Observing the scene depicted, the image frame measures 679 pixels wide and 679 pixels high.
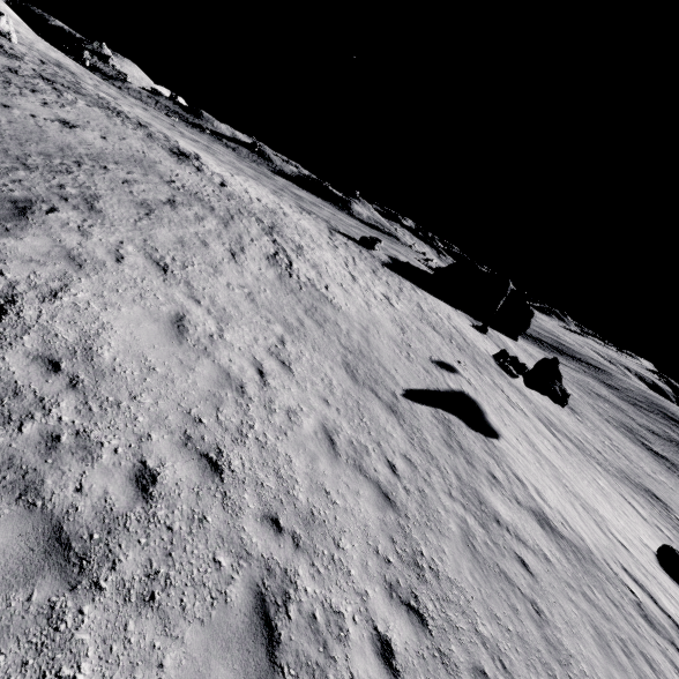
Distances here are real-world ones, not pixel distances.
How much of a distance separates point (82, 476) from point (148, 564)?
1.38m

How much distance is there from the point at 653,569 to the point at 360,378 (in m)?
15.8

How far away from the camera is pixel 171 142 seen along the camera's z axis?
2376 cm

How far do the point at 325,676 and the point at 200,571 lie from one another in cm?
198

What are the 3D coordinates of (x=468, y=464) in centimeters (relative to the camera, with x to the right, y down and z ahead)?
(420, 408, 1221)

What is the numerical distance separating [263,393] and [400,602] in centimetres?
459

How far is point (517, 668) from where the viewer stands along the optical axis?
6601 millimetres

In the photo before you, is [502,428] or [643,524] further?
[643,524]

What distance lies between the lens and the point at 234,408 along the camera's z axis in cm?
724

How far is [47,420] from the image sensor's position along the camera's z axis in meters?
4.93

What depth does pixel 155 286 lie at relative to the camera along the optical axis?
8679 mm

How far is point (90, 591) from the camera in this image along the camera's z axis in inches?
152

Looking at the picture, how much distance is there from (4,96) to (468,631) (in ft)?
64.3

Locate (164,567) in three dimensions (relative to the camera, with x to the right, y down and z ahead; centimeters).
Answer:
(-209, 271, 443)

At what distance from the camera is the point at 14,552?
12.3 ft

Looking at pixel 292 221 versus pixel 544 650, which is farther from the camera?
pixel 292 221

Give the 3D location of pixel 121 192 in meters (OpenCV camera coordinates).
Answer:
(-6.88, -4.66, 11.52)

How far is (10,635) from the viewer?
3.33 meters

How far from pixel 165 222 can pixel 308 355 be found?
6311mm

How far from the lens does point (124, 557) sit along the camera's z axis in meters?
4.27

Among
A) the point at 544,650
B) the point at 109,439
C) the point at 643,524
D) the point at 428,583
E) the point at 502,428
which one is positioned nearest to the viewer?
the point at 109,439

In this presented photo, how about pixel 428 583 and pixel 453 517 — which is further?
pixel 453 517

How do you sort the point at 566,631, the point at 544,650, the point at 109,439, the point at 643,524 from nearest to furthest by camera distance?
the point at 109,439 → the point at 544,650 → the point at 566,631 → the point at 643,524
